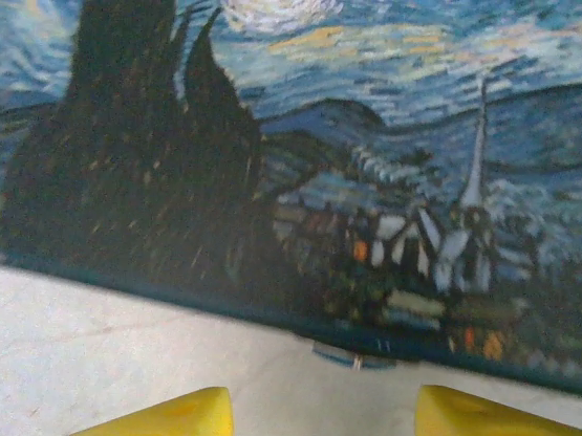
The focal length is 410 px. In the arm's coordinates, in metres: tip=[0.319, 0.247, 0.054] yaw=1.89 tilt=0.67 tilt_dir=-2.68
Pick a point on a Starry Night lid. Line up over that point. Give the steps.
Starry Night lid: pixel (389, 178)
Where the gripper would land: (336, 386)
Gap right in the picture ≈ 0.015 m
Gap up in the picture ≈ 0.039 m
Picture right, in the arm's axes = (cos(yaw), sin(yaw)) = (cos(1.89), sin(1.89)) = (-0.314, 0.949)
Picture up, in the arm's axes = (-sin(yaw), cos(yaw)) = (-0.949, -0.314)
Move = gap right · picture right + gap up · picture up = 0.015 · (-0.314, 0.949) + 0.039 · (-0.949, -0.314) = (-0.042, 0.002) m
Target = tip + move = (0.319, 0.247) + (-0.042, 0.002) = (0.277, 0.249) m
Distance to move = √((-0.042)² + 0.002²) = 0.042 m
Lined up to begin with (within 0.02 m)? 0.042 ≥ 0.02, so no
